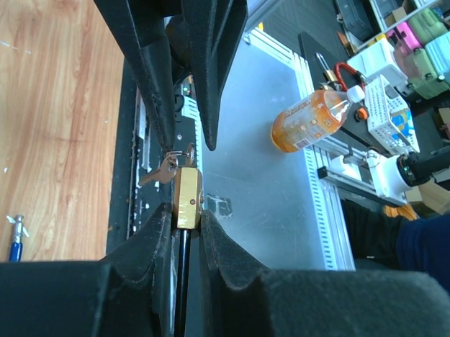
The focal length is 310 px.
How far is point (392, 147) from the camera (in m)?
1.176
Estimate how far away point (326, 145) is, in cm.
86.1
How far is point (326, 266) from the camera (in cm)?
68.7
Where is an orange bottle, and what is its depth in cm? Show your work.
Position in the image: (315, 117)
Edges: (274, 143), (360, 89)
Size in pixels = √((360 − 274)² + (143 − 89)²) = 102 px
Physical size ≈ 20.4 cm
Depth = focal length × physical size ÷ size in pixels = 310 × 20.4 ÷ 102 = 62.0 cm
